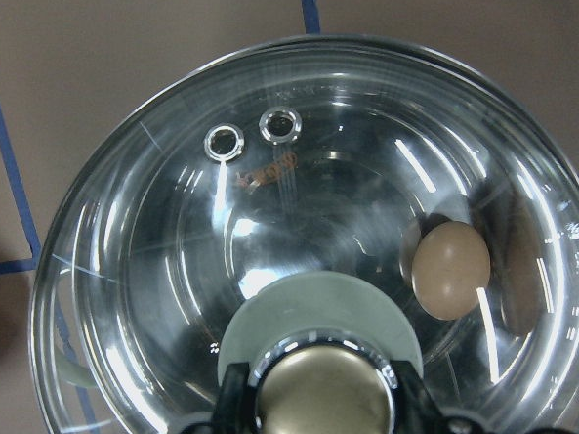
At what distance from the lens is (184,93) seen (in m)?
0.19

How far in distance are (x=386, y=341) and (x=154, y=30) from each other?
0.27m

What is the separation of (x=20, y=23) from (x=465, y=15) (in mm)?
306

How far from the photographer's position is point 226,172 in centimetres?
26.0

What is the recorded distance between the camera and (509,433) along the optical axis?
0.705 ft

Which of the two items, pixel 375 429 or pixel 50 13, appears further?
pixel 50 13

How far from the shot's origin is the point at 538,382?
21.0 centimetres

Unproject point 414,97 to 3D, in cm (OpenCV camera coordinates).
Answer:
(5.6, -5.3, 20.3)

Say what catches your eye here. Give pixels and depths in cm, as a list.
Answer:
- beige knob [321, 399]: 13.2 cm

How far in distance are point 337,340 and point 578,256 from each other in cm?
12.1

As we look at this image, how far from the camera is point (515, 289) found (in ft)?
0.77

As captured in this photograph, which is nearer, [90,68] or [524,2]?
[524,2]

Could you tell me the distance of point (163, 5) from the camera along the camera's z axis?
31.1cm

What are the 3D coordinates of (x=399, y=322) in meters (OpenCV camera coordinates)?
(0.039, 0.037, 0.159)

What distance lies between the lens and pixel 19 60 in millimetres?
327

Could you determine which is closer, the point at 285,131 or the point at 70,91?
the point at 285,131

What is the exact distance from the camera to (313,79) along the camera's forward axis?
0.20 m

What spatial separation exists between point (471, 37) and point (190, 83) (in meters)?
0.20
